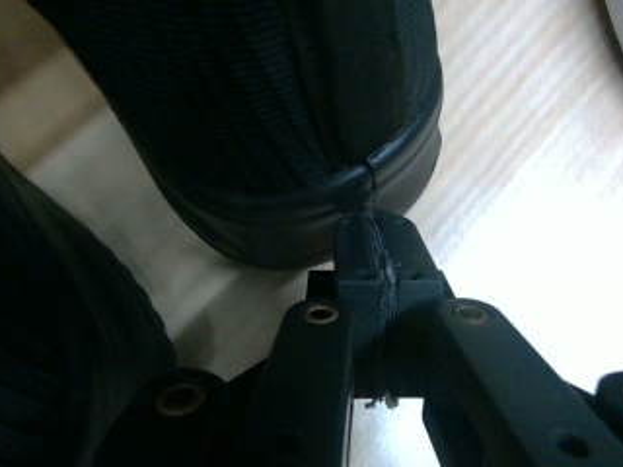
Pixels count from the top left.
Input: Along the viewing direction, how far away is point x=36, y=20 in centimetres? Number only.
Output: 15.7
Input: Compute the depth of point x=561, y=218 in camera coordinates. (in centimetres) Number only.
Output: 14.6
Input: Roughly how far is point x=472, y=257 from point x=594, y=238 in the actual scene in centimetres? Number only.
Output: 4.6
